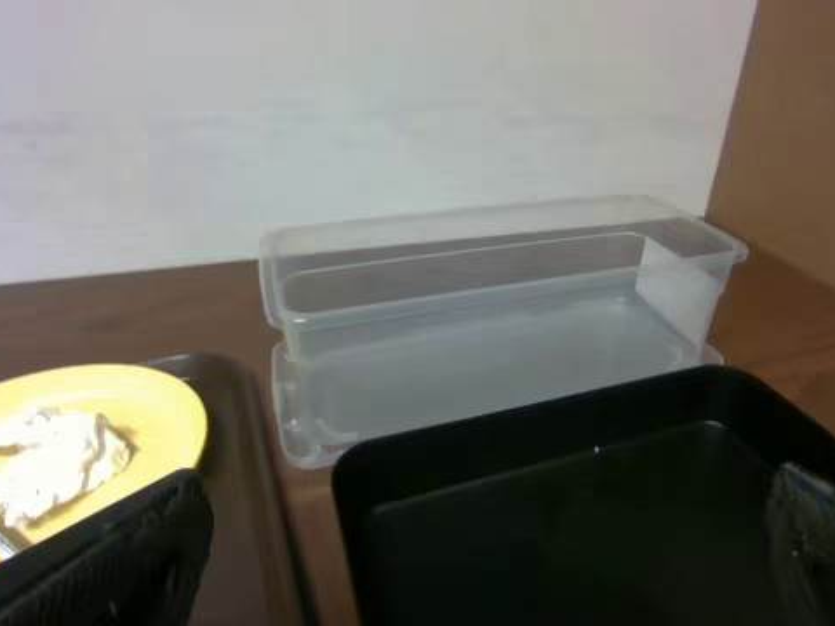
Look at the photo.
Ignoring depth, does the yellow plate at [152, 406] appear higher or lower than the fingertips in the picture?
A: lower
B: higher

B

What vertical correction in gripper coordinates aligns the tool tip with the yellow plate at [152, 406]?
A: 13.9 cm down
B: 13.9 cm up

A

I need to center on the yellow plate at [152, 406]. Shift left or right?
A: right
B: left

B

